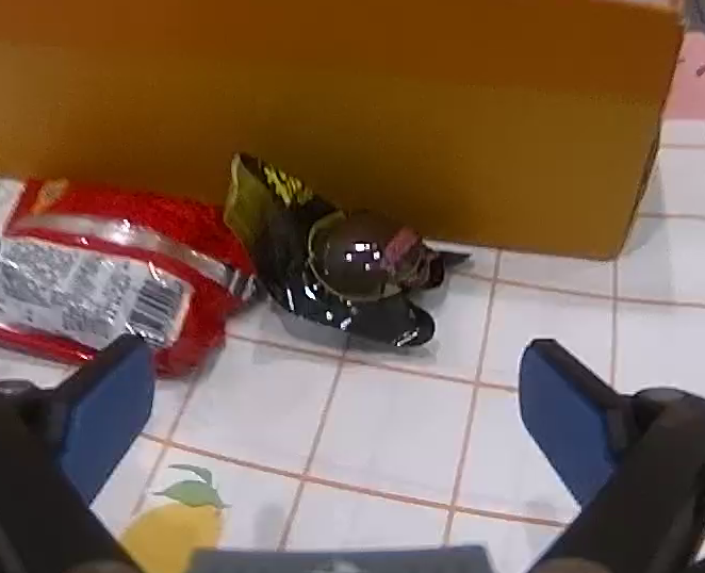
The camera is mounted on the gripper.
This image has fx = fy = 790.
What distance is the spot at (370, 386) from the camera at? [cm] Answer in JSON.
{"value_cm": 27.6}
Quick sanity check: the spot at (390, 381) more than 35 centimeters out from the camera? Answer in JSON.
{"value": false}
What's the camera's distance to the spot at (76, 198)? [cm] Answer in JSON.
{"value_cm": 31.8}
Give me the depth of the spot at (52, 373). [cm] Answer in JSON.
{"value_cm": 27.6}
